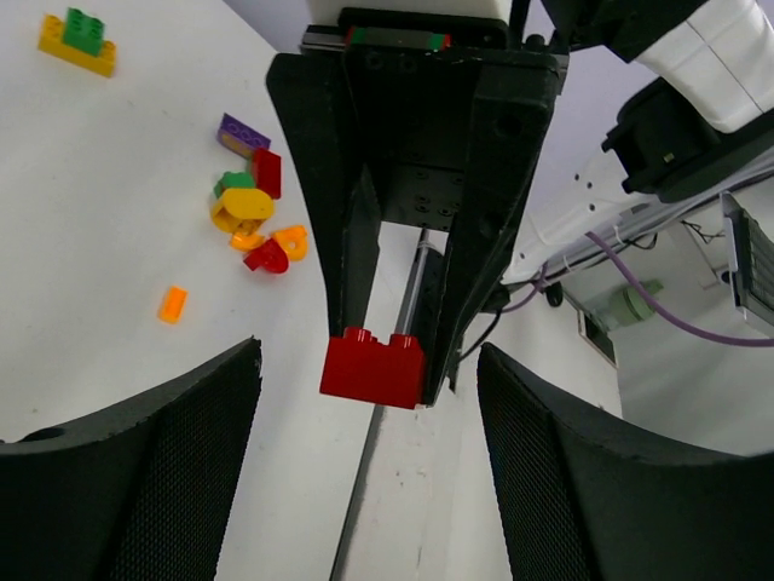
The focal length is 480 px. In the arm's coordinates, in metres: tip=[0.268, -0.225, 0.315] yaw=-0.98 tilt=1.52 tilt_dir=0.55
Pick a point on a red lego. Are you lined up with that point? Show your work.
Red lego: pixel (371, 372)
Where the gripper would land, going straight down: (355, 356)
Error right in the image: about 0.006 m
Error up in the image: about -0.004 m
Image right, in the arm's axes = (cos(yaw), sin(yaw)) = (cos(-0.98), sin(-0.98)) = (0.557, -0.830)
Image up, in the arm's axes = (-sin(yaw), cos(yaw)) = (0.830, 0.557)
Move = error right * image right + error up * image up = 0.006 * (0.557, -0.830) + (-0.004) * (0.830, 0.557) = (0.000, -0.007) m
Goal = tip + move = (0.268, -0.225) + (0.000, -0.007) = (0.268, -0.232) m
Length of the move = sqrt(0.000^2 + (-0.007)^2) = 0.007 m
Lined up (within 0.02 m)? 0.007 < 0.02, so yes
